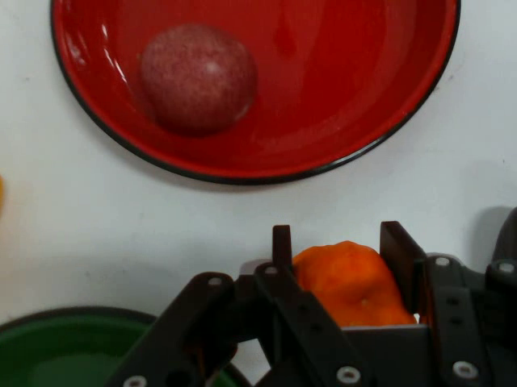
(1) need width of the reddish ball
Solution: Approximately 6.2 cm
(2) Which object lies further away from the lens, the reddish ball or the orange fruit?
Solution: The reddish ball
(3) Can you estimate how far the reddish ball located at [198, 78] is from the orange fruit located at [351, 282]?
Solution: Approximately 13.5 cm
